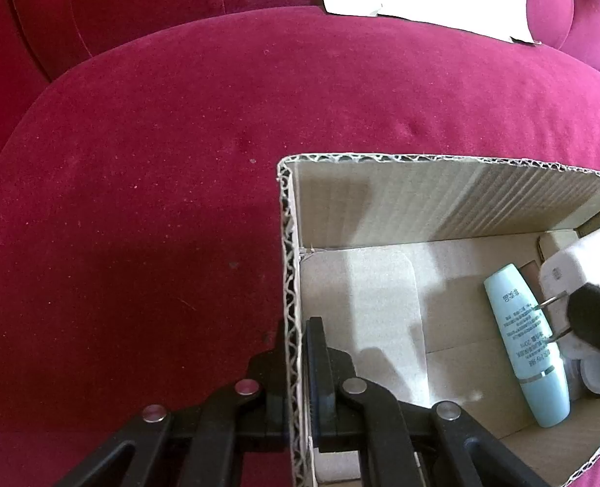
depth check: the deep pink velvet sofa at 132,206 vs the pale blue tube at 525,342, which is farther
Use a full sentence.

When the deep pink velvet sofa at 132,206 and the pale blue tube at 525,342 are compared by camera distance, the farther is the deep pink velvet sofa.

distance from camera to the cardboard box at 449,201? Use a full sentence.

The distance between the camera and the cardboard box at 449,201 comes out to 10.9 cm.

How much extra distance from the camera does pixel 379,248 have compared with pixel 357,208? Use a full sentence.

In this image, pixel 379,248 is behind pixel 357,208 by roughly 3.1 cm.

Work out whether pixel 396,395 or pixel 362,398 is the more distant one. Use a full sentence.

Between pixel 396,395 and pixel 362,398, the object deeper in the scene is pixel 396,395.

